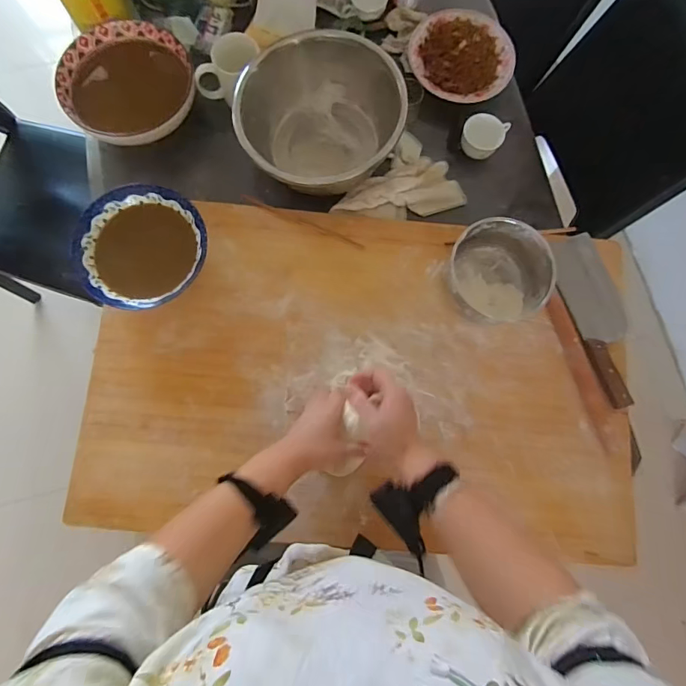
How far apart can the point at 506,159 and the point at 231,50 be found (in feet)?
1.658

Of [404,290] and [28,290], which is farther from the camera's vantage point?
[28,290]

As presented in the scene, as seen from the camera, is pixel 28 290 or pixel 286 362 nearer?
pixel 286 362

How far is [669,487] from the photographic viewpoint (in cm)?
128.9

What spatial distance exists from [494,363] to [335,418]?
0.959ft

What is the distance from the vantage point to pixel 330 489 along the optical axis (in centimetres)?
64.5

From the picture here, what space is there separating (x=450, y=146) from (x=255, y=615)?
763 mm

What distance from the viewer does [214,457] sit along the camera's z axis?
2.098ft

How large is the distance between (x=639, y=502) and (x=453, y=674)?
146.3 centimetres

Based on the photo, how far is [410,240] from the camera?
693mm

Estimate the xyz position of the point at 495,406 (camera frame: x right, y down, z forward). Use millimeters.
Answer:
(245, 102, 673)

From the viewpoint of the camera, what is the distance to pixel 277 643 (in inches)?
11.30

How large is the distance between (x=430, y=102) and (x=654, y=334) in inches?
39.92

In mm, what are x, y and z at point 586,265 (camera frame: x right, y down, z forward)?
(405, -129, 695)

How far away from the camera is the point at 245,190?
85.6 cm

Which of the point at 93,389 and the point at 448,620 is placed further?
the point at 93,389

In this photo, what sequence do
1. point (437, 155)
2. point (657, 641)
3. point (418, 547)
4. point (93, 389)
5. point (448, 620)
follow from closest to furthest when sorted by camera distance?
point (448, 620), point (418, 547), point (93, 389), point (437, 155), point (657, 641)

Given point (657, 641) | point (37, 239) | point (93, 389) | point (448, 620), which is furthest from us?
point (657, 641)

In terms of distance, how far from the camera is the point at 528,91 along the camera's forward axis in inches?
36.97

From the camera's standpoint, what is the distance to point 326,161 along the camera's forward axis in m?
0.753

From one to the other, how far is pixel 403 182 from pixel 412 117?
168 mm

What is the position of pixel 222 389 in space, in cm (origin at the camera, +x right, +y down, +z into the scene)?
(-19.0, 7.4, 65.7)

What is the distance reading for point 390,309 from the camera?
0.682 metres
